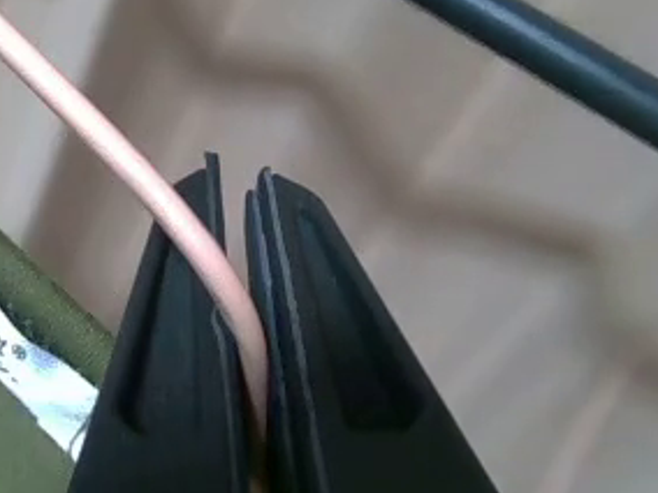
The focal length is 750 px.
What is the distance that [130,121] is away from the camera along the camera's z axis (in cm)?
53.0

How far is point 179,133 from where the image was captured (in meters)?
0.533

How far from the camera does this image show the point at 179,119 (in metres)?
0.526

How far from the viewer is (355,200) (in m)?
0.534
